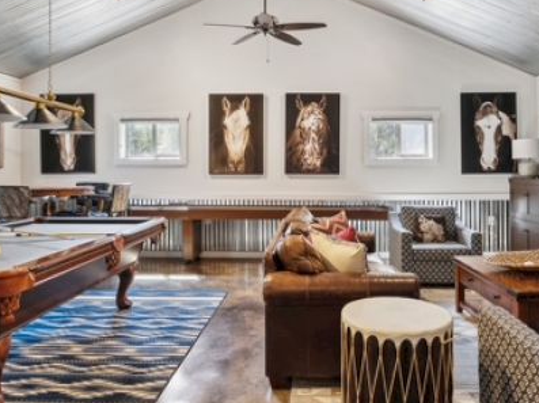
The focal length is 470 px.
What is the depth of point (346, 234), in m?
3.969
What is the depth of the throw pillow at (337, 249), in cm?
293.8
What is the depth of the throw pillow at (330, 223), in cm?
423.0
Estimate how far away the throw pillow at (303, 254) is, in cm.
286.3
